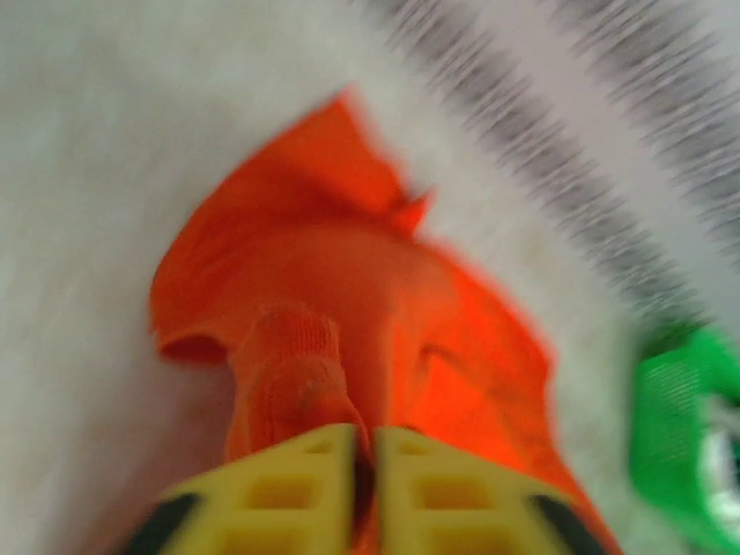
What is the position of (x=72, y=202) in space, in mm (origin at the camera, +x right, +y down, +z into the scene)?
(-179, -48, 277)

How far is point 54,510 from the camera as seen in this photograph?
235mm

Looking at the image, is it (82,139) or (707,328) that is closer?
(82,139)

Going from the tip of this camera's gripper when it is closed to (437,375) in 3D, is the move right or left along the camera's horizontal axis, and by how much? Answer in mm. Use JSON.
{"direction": "right", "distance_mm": 64}

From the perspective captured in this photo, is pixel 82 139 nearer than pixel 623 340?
Yes

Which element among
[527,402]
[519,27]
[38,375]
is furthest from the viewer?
[527,402]

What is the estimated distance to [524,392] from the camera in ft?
1.508

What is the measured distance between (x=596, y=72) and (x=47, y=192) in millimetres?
454

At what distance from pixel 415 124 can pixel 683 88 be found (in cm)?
24.7

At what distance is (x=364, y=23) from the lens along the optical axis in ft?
1.508

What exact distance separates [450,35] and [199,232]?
0.313m

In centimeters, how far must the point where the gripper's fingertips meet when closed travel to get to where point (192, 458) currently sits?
22.7

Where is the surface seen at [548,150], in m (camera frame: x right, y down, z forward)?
(0.204, -0.143, 0.496)

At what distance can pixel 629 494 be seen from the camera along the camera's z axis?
55.9 centimetres

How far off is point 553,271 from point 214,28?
468 millimetres

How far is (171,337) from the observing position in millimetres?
281

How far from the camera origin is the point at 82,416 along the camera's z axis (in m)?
0.252

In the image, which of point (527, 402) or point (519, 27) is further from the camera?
point (527, 402)

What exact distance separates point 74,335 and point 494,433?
341mm

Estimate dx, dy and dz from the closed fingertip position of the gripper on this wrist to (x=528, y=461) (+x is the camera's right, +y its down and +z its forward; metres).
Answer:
(0.159, 0.139, 0.339)

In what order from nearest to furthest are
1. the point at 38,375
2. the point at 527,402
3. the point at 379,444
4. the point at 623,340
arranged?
the point at 379,444 → the point at 38,375 → the point at 527,402 → the point at 623,340

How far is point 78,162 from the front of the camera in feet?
0.935

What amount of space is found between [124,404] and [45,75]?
213mm

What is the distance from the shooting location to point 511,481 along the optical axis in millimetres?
68

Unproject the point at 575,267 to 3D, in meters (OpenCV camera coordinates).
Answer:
(0.288, -0.019, 0.613)

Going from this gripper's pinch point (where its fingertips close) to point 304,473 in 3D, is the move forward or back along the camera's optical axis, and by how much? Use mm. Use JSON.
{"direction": "back", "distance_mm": 22}

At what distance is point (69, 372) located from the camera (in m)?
0.254
